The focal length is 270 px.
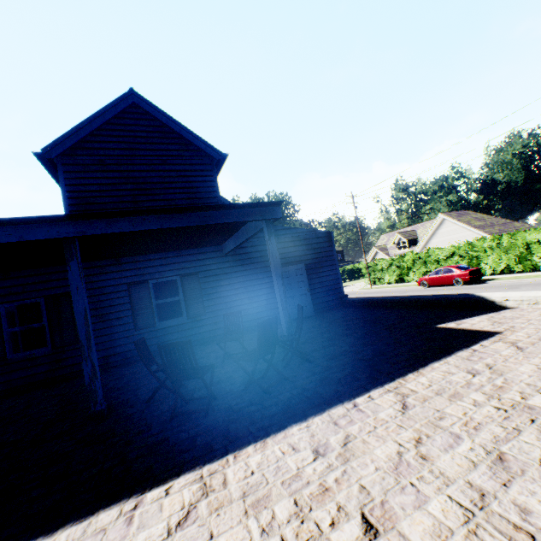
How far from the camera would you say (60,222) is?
15.0ft

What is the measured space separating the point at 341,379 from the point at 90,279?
8.52 m

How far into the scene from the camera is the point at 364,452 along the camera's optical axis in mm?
2558

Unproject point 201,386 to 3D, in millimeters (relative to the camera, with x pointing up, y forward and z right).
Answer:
(-2238, 5279, -1329)

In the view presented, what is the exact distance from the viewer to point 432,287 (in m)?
23.9

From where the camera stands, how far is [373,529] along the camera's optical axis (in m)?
1.81

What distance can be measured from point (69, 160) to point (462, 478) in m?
12.0

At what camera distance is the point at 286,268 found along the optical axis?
11582 mm

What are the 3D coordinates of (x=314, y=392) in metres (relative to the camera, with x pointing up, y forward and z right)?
(-1.80, 4.04, 0.66)

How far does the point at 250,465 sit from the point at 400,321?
235 inches

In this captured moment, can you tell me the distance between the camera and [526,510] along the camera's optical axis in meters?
1.73

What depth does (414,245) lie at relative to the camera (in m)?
41.7

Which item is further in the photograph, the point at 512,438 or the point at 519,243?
the point at 519,243

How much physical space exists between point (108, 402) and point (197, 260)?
578 centimetres

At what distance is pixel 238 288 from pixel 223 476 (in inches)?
330

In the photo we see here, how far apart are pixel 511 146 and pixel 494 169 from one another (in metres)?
6.08

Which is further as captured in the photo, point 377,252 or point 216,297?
point 377,252

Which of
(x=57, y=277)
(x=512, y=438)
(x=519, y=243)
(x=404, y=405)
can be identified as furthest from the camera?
(x=519, y=243)

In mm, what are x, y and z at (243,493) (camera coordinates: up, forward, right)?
(-1907, 2348, -233)

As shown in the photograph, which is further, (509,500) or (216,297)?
(216,297)

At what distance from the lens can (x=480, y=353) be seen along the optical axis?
168 inches

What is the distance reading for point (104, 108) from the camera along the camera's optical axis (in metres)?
9.14

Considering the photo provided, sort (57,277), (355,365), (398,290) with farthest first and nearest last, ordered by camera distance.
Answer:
1. (398,290)
2. (57,277)
3. (355,365)
